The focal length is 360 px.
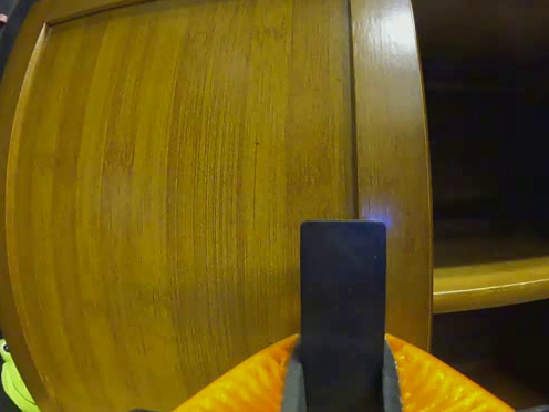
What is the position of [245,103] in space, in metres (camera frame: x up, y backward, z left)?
(0.052, -0.155, 0.014)

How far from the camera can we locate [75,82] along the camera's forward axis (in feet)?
0.56

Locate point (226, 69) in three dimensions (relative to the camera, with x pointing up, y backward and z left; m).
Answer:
(0.072, -0.156, 0.025)

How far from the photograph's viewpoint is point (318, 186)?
0.489ft

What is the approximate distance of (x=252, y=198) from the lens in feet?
0.51

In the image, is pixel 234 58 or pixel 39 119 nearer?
pixel 234 58

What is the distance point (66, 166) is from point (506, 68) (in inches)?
15.78

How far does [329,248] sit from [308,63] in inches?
3.74

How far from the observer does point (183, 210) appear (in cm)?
16.1

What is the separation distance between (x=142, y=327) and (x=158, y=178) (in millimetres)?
86

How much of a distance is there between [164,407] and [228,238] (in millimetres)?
123

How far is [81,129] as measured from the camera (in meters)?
0.17

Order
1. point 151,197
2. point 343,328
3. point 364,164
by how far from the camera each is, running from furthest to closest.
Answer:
point 151,197 → point 364,164 → point 343,328

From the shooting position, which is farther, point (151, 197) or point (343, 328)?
point (151, 197)

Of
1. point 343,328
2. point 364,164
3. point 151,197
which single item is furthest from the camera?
point 151,197

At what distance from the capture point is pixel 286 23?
0.15 m

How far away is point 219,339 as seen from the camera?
6.25 inches

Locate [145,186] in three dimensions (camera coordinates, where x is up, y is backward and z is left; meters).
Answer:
(0.009, -0.164, 0.063)

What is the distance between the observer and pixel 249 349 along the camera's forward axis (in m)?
0.16

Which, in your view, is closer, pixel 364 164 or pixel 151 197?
pixel 364 164

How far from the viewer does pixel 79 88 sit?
0.564 ft

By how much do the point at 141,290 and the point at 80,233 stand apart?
4.8 cm

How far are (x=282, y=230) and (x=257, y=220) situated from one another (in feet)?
0.04
